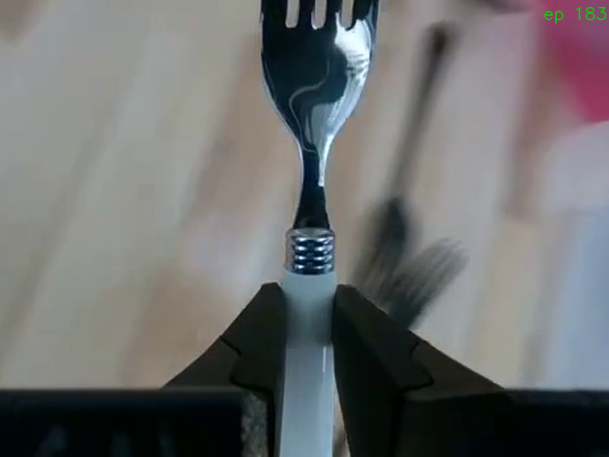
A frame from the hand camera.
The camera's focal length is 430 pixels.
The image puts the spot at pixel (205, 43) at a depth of 0.200 m.
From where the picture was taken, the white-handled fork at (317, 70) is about 0.088 m away.
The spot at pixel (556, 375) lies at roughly 0.275 m from the camera.
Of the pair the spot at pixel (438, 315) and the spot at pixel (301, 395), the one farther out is the spot at pixel (438, 315).
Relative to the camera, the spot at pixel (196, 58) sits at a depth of 0.197 m.
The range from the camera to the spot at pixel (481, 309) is 0.257 m.
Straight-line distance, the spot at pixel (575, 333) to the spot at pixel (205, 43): 0.280 m.
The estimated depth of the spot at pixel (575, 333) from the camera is 0.284 m.
